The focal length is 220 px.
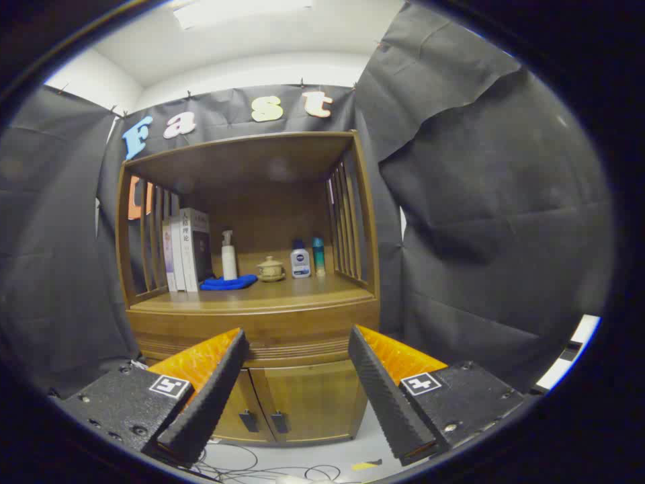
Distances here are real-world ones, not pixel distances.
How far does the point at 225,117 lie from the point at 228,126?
0.086 m

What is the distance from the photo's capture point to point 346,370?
36.1 cm

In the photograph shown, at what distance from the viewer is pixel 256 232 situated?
87.2 cm

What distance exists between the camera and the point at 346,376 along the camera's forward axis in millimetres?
360

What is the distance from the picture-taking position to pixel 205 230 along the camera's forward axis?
0.703 metres

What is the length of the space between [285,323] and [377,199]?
95.5 centimetres

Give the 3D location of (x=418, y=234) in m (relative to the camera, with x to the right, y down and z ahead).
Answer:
(0.456, -0.042, 0.948)

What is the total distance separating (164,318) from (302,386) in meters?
0.322

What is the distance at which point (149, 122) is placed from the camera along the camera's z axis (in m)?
0.839

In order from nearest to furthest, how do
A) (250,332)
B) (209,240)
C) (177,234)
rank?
(250,332), (177,234), (209,240)

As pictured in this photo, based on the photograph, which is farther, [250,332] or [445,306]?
[445,306]

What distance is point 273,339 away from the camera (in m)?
0.350

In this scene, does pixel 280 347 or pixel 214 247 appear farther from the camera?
pixel 214 247

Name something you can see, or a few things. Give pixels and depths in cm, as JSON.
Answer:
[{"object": "folded blue cloth", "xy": [228, 283], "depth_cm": 61.9}, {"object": "white squat bottle", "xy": [300, 261], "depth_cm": 81.9}, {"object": "small lidded ceramic pot", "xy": [270, 269], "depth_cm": 75.1}, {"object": "brown wooden cabinet", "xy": [254, 323], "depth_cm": 34.7}, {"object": "white pump bottle", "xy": [229, 255], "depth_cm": 69.8}]

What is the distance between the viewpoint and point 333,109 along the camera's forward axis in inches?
44.48

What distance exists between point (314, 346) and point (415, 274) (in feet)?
2.549

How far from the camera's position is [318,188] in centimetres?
89.3

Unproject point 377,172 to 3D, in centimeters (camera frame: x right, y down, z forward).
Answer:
(31.3, -44.1, 112.4)
